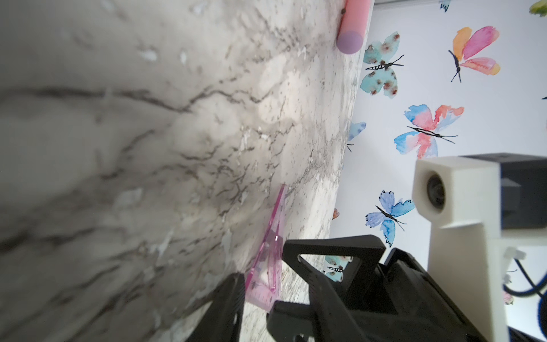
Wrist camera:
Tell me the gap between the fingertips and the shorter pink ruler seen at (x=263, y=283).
about 4.5 cm

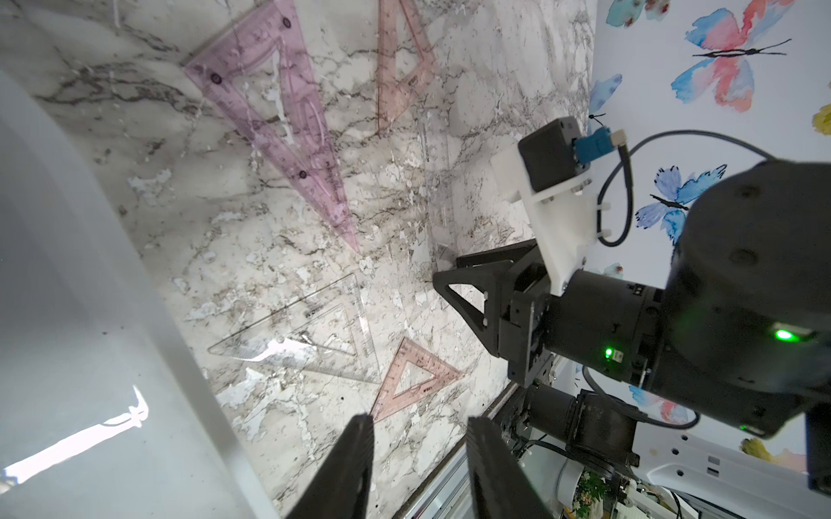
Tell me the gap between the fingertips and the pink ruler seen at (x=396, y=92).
about 19.5 cm

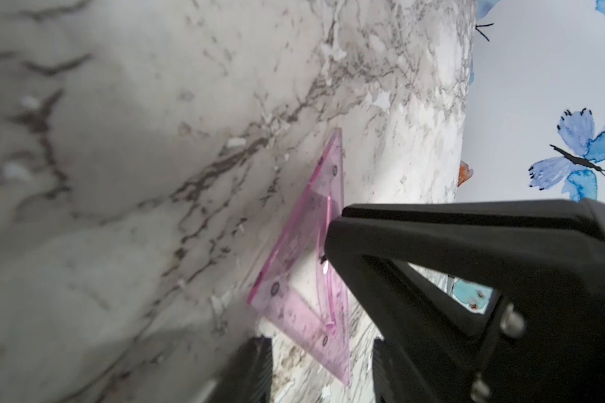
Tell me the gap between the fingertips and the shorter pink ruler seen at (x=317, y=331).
about 4.2 cm

